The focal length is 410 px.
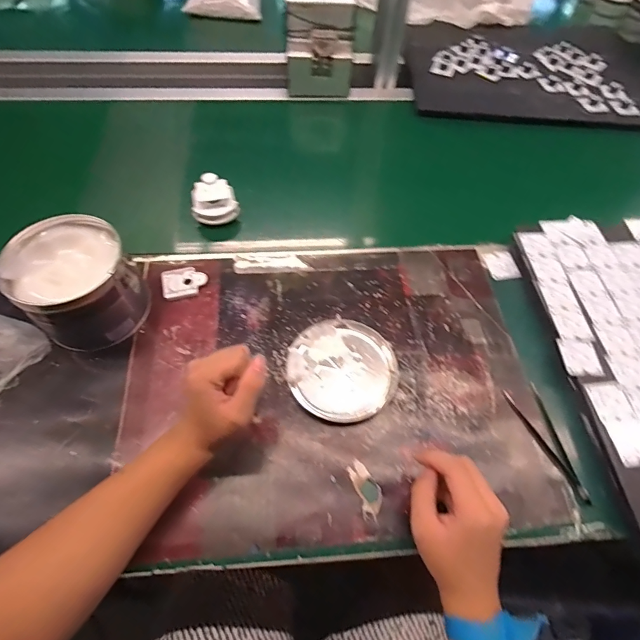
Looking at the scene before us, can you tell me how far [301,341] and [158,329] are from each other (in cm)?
18.4

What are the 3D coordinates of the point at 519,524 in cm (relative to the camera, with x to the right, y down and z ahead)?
(20.2, 20.7, 41.4)

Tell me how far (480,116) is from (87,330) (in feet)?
2.60

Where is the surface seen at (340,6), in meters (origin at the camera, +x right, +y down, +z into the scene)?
(0.036, -0.566, 0.736)

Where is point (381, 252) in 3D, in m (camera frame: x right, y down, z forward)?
(0.093, -0.102, 0.615)

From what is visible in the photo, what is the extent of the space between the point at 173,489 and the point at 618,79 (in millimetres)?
1122

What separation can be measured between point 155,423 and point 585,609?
0.89 metres

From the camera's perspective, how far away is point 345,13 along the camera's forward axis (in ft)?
2.44

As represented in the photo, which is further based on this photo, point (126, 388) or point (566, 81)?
point (566, 81)

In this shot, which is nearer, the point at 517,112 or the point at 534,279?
the point at 534,279

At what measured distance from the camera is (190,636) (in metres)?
0.50

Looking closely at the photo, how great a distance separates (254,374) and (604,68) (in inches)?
40.59

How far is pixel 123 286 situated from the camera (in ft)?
1.54

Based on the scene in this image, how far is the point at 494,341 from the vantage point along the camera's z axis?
0.52 meters

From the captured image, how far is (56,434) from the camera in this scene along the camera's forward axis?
0.45m

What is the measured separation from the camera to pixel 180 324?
1.729 ft

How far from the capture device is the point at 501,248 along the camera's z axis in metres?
0.62

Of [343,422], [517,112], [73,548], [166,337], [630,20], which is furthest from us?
[630,20]

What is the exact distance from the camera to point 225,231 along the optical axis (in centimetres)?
65.5

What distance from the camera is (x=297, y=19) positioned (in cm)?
75.7

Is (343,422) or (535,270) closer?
(343,422)

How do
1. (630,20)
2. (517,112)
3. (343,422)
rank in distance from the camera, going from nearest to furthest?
1. (343,422)
2. (517,112)
3. (630,20)

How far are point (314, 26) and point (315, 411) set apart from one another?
715mm
